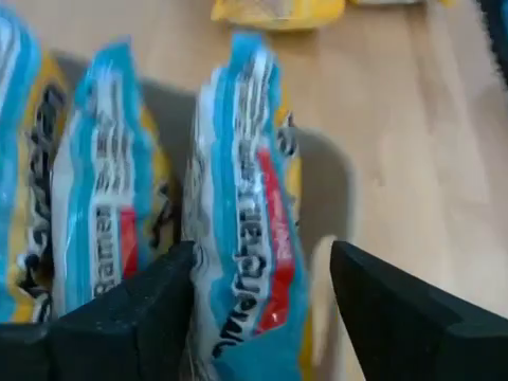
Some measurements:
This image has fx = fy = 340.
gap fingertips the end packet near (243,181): 1.1 inches
